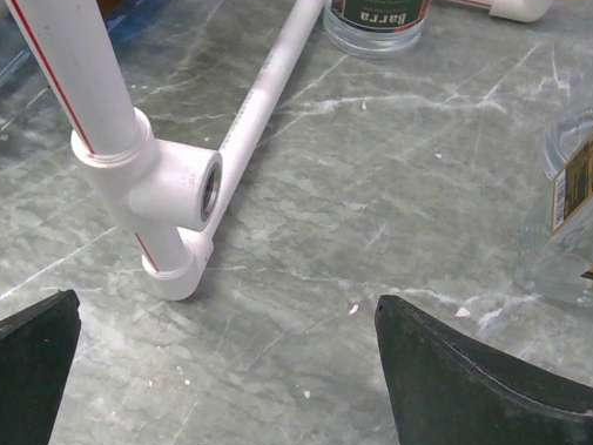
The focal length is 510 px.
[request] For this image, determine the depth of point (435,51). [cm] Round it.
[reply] The depth is 49 cm.
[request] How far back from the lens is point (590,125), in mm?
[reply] It's 363 mm away.
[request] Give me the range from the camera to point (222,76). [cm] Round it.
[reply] It's roughly 47 cm from the lens.
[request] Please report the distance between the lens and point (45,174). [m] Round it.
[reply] I'd estimate 0.41 m.
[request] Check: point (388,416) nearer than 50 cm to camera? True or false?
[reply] True
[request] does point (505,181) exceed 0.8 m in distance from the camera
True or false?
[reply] False
